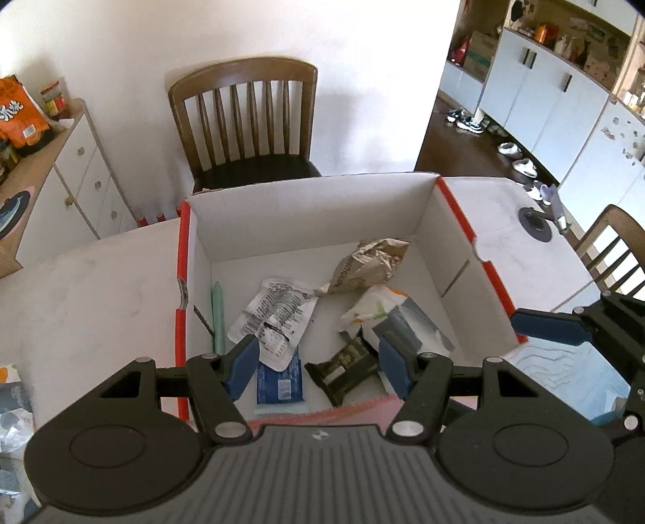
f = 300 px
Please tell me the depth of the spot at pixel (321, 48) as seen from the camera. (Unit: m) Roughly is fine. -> 0.78 metres.
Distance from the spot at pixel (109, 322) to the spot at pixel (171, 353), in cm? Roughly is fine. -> 11 centimetres.
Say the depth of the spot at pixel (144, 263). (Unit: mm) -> 372 millimetres.
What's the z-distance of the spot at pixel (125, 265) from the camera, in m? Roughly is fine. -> 0.37 metres.
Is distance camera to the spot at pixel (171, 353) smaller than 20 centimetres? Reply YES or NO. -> NO.
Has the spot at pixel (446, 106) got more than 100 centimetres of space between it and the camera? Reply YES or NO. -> YES.
